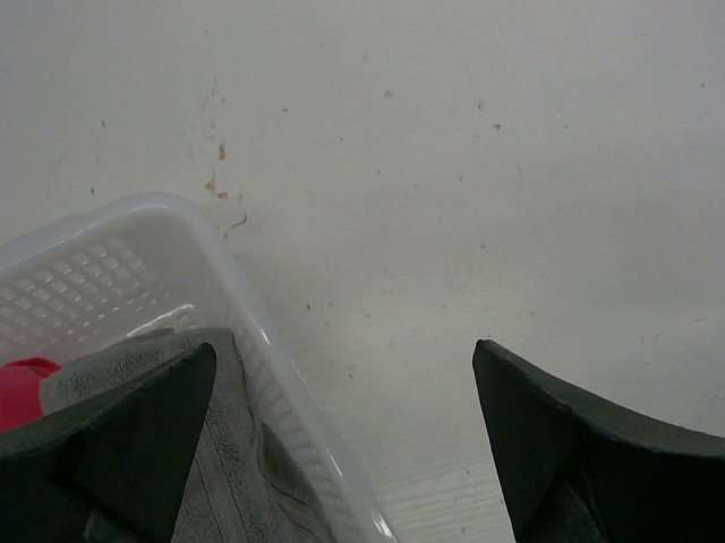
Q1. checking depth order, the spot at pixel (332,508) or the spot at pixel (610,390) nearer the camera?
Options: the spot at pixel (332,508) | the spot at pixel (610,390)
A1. the spot at pixel (332,508)

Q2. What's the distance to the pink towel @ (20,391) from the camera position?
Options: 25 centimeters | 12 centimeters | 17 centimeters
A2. 25 centimeters

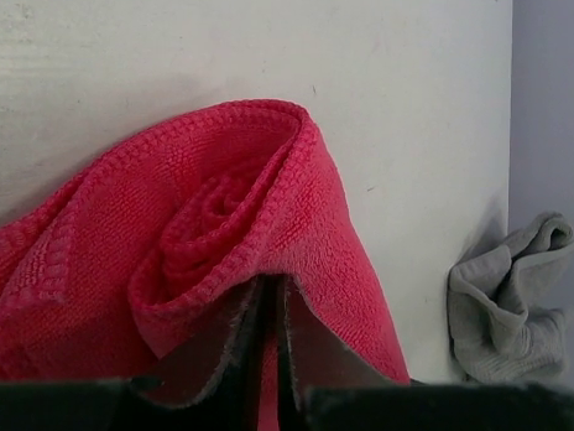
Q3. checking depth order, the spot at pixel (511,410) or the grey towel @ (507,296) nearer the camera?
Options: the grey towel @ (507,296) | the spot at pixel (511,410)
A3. the spot at pixel (511,410)

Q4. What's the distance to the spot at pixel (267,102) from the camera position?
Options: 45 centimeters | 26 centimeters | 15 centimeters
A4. 15 centimeters

